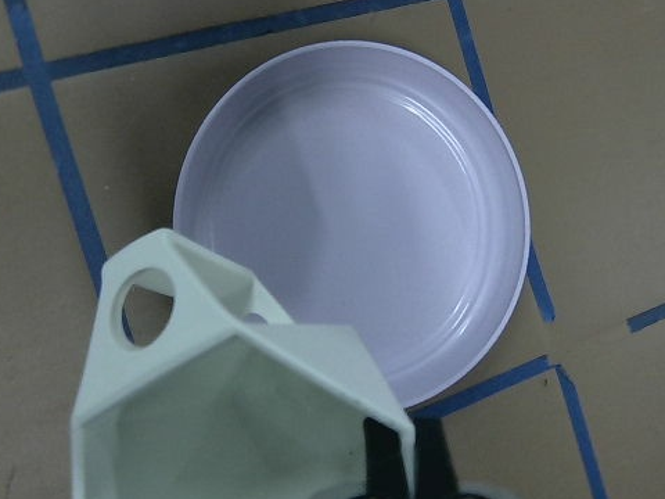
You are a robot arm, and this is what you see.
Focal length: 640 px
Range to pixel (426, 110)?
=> Looks like 36.7 centimetres.
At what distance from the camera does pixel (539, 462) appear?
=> Looks like 39.8 centimetres.
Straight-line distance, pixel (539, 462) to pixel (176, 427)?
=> My estimate is 27.8 centimetres.
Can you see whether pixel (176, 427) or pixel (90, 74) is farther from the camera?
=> pixel (90, 74)
